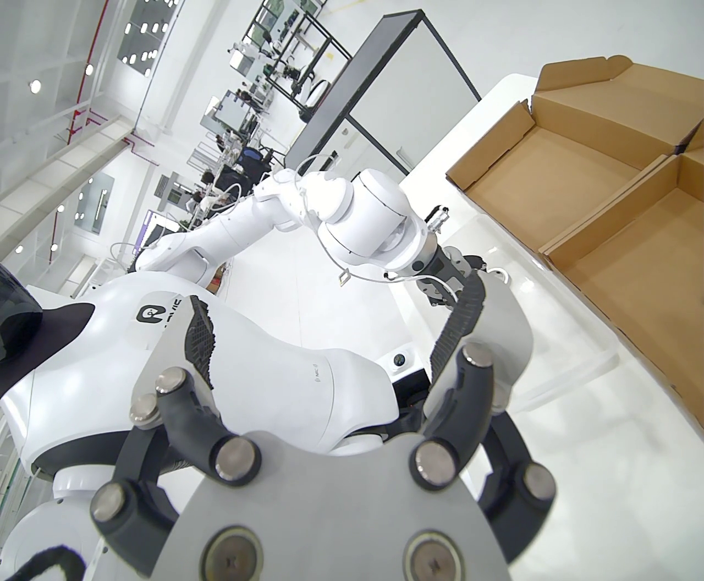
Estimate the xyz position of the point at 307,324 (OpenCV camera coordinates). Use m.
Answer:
(-0.270, 0.412, 2.385)

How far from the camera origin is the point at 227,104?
3.90 meters

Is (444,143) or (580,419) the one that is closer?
(580,419)

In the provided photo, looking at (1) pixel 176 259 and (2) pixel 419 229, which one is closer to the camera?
(2) pixel 419 229

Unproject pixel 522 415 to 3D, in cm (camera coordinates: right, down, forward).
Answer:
(28.7, 21.0, 38.1)

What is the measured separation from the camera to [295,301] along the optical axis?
9.044 feet

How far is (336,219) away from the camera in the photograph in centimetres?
29.8

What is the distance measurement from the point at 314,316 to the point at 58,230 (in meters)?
5.68

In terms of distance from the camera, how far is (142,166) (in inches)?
195.57

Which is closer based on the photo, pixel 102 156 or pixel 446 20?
pixel 446 20

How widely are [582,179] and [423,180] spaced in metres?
0.41

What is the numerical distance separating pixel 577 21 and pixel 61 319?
8.246 ft

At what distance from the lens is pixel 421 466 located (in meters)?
0.05

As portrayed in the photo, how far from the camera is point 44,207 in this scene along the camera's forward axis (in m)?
3.78

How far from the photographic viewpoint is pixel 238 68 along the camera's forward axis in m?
4.02

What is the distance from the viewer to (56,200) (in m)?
3.94

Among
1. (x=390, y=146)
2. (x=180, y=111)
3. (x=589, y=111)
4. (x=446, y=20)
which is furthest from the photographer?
(x=180, y=111)

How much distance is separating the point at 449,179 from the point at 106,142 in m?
6.32

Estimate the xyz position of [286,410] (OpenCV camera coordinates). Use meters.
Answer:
(-0.085, 0.225, 0.445)

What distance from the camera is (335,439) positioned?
0.49 meters

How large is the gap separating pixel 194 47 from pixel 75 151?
270.6cm

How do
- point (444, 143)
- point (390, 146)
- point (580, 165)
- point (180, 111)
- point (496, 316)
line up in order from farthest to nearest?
point (180, 111)
point (390, 146)
point (444, 143)
point (580, 165)
point (496, 316)

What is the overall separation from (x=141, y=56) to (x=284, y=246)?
13.705 ft
